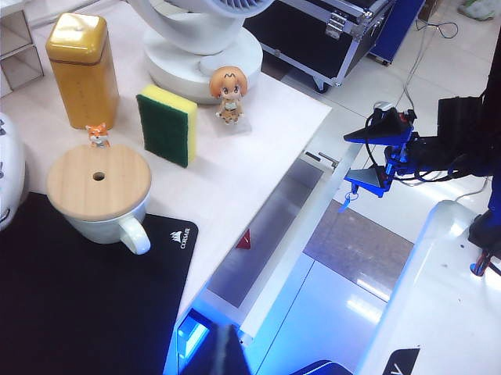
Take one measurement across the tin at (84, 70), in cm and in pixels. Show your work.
Physical size ≈ 8.3 cm
Opposite edges: (54, 76), (113, 66)
Size in pixels = √((113 − 54)² + (76 − 66)²) = 60 px
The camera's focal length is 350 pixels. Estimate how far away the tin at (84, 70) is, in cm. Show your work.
Depth = focal length × physical size / size in pixels = 350 × 8.3 / 60 = 48.4 cm
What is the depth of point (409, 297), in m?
0.462
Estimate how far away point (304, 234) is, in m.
0.514
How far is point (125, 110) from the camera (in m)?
0.572
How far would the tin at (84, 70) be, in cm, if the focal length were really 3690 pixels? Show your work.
Depth = focal length × physical size / size in pixels = 3690 × 8.3 / 60 = 510.5 cm
